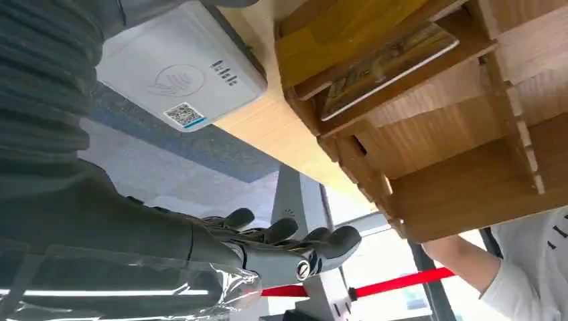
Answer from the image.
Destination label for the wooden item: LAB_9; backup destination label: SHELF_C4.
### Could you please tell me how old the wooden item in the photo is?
I'm sorry, but its age can't be told from the photo.

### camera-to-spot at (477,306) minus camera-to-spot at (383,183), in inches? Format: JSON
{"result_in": 96.0}

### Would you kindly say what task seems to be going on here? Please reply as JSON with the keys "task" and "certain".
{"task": "a robot hand is near a wooden structure, but the exact task is unclear", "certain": false}

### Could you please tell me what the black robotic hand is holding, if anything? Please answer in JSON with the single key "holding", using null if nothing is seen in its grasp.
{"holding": null}

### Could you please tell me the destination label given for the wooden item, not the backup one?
The destination label for the wooden item is LAB_9.

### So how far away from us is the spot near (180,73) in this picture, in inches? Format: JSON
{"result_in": 7.4}

